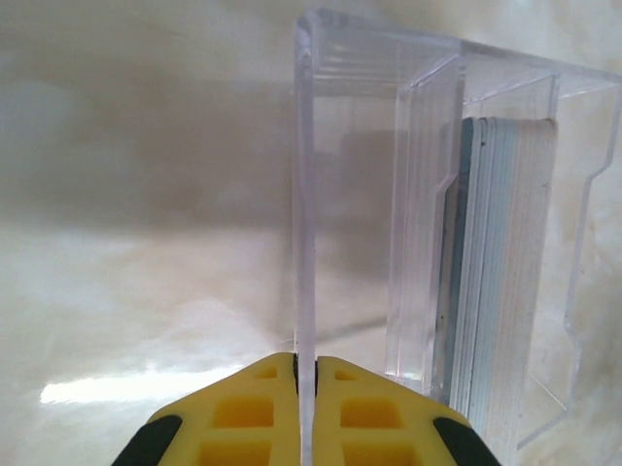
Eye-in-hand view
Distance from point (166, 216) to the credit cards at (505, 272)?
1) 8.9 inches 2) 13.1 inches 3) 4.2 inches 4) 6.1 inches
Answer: 3
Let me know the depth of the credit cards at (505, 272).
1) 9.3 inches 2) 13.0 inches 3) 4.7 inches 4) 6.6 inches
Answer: 3
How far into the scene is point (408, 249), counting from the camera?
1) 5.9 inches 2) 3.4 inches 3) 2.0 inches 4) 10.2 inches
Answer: 1
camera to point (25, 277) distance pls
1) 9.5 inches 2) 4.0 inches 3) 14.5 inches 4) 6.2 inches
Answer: 2
